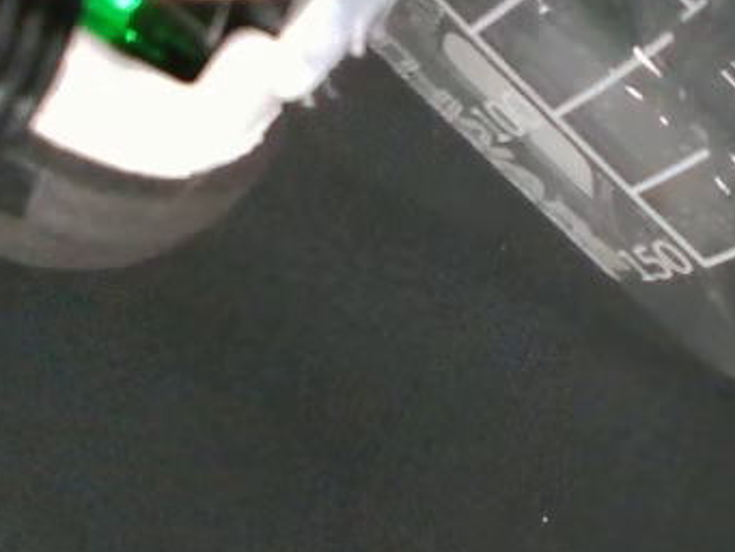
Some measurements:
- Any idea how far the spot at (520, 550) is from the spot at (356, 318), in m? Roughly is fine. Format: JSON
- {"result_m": 0.06}
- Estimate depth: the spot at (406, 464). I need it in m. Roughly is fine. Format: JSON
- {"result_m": 0.27}
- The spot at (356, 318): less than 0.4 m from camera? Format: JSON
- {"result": true}
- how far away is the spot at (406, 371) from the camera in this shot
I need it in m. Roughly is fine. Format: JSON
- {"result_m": 0.27}
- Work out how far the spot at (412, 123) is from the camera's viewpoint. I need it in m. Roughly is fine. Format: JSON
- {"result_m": 0.26}
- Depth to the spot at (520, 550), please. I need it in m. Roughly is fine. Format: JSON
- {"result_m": 0.27}
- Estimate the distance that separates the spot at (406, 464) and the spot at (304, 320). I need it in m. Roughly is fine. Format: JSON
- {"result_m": 0.04}
